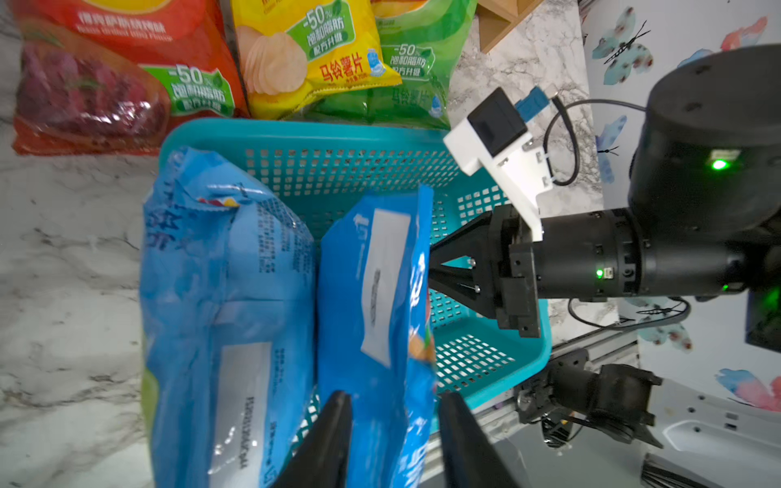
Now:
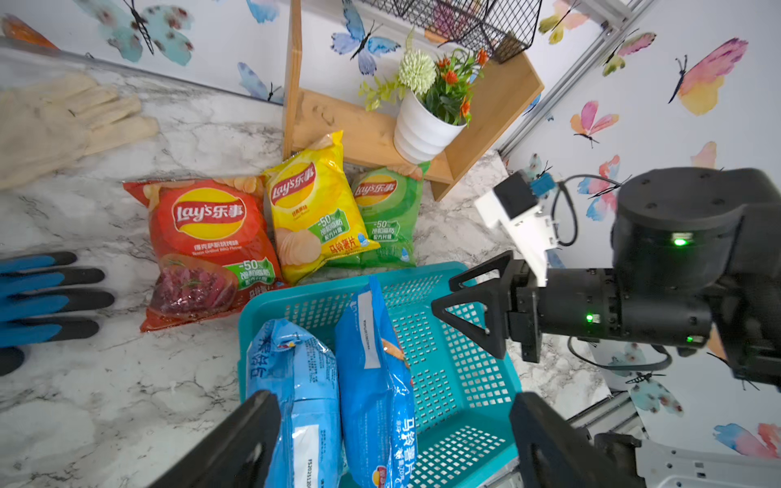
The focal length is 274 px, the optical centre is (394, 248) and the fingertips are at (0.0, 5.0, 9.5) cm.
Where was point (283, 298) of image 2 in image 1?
[238, 135]
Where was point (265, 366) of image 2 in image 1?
[174, 232]
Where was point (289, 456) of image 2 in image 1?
[208, 386]
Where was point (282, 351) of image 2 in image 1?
[209, 212]
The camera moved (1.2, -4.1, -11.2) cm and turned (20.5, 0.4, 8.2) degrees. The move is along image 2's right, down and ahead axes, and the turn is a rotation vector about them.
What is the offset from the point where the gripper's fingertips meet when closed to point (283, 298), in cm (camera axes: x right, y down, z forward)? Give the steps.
Match in image 1: (238, 135)
Lens distortion: small
With the camera's turn undone = (238, 135) rotated by (-20.5, -0.4, -8.2) degrees = (238, 260)
Parallax in x = 238 - 283 = -45 px
Pixels from centre = 238 - 394 = -156 px
Depth = (focal length · move right - pixels from centre · move ahead) / parallax = (274 · 1.2 - (-156) · (-11.2)) / (-45) = (328.8 - 1747.2) / (-45) = -1418.4 / (-45) = 31.5 cm
Right of the camera ≈ -12.8 cm
Down from the camera ≈ 5.4 cm
Offset = (right, down, depth) - fingertips = (-12.8, 5.4, 31.5) - (0.0, 5.0, 9.5) = (-12.8, 0.4, 22.0) cm
Would closing now pinch that exact spot? no
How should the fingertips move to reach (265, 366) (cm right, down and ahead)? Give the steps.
Match in image 1: (174, 232)
Lens distortion: small
With the camera's turn undone = (174, 232) rotated by (-20.5, -0.4, -8.2) degrees = (163, 368)
Parallax in x = 163 - 265 = -102 px
Pixels from centre = 163 - 394 = -231 px
Depth = (focal length · move right - pixels from centre · move ahead) / parallax = (274 · 1.2 - (-231) · (-11.2)) / (-102) = (328.8 - 2587.2) / (-102) = -2258.4 / (-102) = 22.1 cm
Right of the camera ≈ -10.5 cm
Down from the camera ≈ 9.0 cm
Offset = (right, down, depth) - fingertips = (-10.5, 9.0, 22.1) - (0.0, 5.0, 9.5) = (-10.5, 4.0, 12.6) cm
Would closing now pinch that exact spot? no
